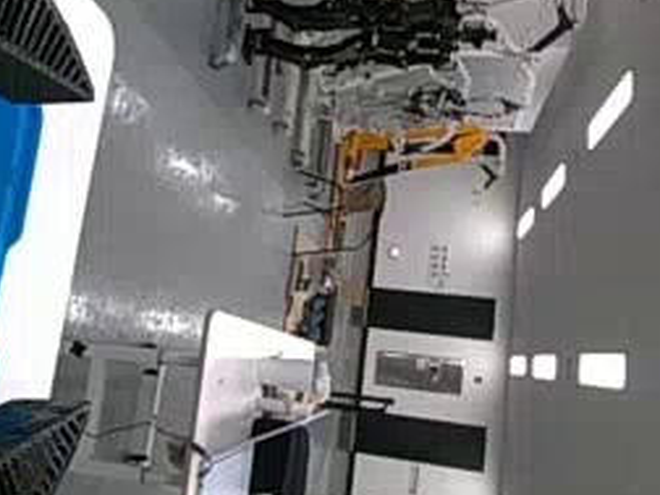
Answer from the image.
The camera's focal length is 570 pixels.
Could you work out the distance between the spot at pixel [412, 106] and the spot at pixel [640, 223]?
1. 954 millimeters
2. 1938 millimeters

2

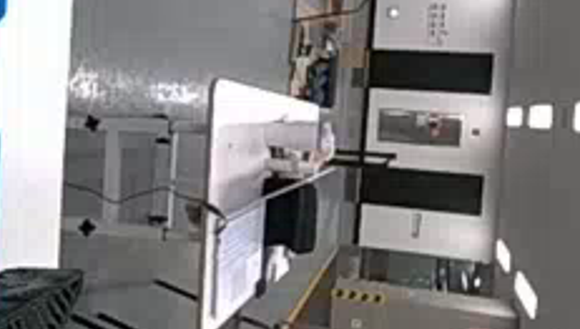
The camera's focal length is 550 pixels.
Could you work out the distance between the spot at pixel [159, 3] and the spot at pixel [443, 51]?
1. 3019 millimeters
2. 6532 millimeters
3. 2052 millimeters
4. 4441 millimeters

2

